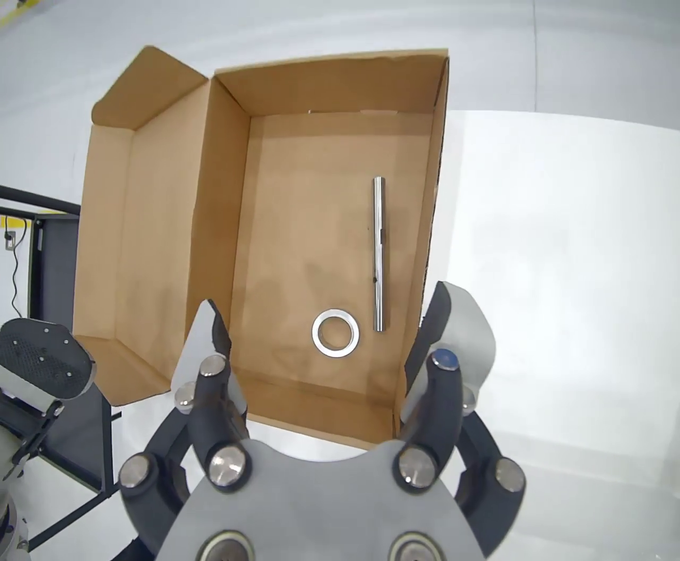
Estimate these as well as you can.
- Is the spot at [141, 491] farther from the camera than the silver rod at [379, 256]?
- no
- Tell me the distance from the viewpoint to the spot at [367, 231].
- roughly 28.1 cm
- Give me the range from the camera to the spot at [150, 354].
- roughly 29.9 cm
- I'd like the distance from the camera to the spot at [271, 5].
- roughly 95.4 cm
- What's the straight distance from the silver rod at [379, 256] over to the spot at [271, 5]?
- roughly 133.4 cm
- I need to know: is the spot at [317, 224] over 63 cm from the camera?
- no
